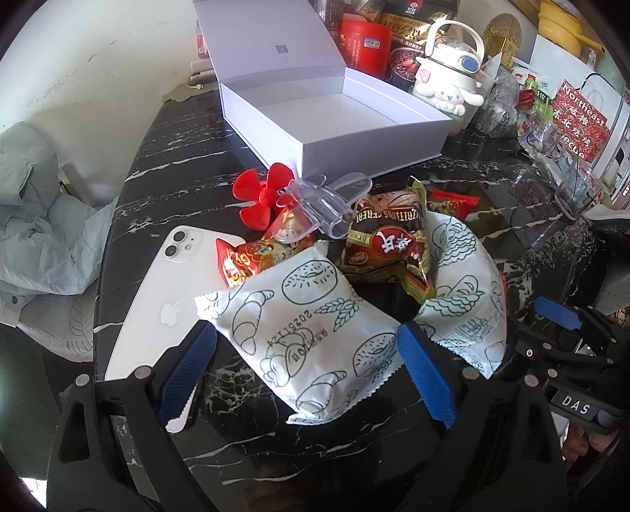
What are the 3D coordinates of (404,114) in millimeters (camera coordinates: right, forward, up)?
(141, 290, 201)

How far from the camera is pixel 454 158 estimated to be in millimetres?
280

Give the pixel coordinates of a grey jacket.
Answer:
(35, 221)

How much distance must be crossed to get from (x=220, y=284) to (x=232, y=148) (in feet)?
0.590

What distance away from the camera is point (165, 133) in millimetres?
289

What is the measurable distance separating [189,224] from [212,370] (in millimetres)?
123

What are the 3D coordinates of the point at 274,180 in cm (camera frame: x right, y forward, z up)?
(-2.5, 17.6, 5.4)

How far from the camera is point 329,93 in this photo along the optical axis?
359 millimetres

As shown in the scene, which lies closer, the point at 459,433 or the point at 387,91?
the point at 459,433

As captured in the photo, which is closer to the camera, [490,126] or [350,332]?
[350,332]

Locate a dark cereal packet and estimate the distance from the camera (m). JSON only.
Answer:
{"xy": [386, 244], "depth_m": 0.134}

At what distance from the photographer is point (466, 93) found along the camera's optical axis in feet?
0.735

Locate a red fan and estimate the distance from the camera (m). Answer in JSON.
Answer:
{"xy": [264, 193], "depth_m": 0.175}

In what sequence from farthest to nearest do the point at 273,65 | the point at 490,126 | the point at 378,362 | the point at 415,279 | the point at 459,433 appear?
the point at 490,126 → the point at 273,65 → the point at 415,279 → the point at 378,362 → the point at 459,433

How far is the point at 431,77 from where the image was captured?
0.243 m

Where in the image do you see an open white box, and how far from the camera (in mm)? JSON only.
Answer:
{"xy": [334, 114], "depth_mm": 311}

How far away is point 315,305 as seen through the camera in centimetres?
10.7

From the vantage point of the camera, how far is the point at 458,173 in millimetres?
260

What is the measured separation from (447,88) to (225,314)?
36.3cm

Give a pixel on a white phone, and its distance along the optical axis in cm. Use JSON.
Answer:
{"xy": [165, 311], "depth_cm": 13.9}

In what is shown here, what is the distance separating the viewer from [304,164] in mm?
173

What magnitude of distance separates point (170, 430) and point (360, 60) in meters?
0.554
